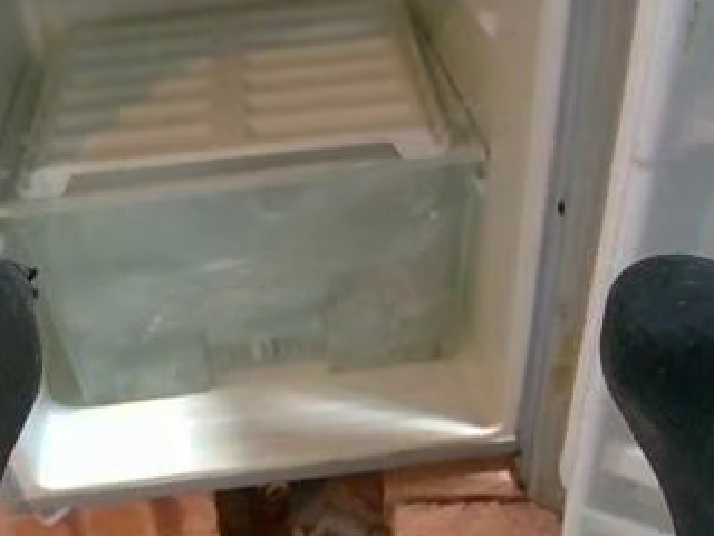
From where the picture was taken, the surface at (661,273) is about 9.8 cm away.
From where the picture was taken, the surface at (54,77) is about 74.9 cm away.
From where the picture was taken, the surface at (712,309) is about 8.7 cm away.
